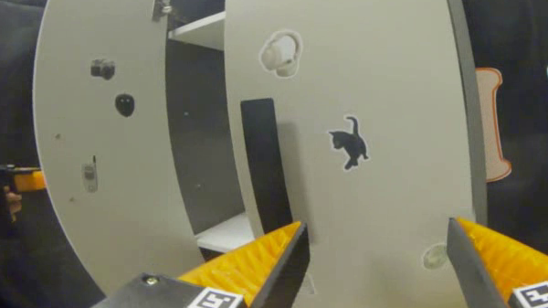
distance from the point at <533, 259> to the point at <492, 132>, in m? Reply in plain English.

Taking depth into account, the point at <533, 259> and the point at <492, 132> are 0.691 metres apart.

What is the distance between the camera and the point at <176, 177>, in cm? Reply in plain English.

Measured from the camera, the point at <176, 177> is 55.0 centimetres away.

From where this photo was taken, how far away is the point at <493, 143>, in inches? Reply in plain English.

Looking through the camera, the point at <493, 143> is about 23.6 inches away.

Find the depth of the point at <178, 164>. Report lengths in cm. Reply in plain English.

The z-distance from the camera to the point at <178, 164> is 56.5 centimetres.

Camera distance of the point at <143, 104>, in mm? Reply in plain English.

From where the picture was taken, the point at <143, 104> is about 481 millimetres away.

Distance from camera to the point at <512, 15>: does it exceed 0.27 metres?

yep

